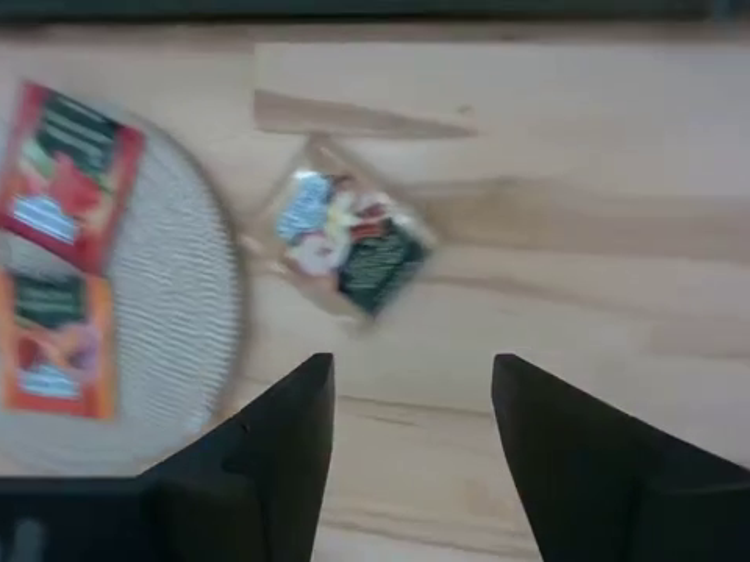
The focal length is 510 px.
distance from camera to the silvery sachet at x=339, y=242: 0.241 m
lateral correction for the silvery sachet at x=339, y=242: 0.023 m left
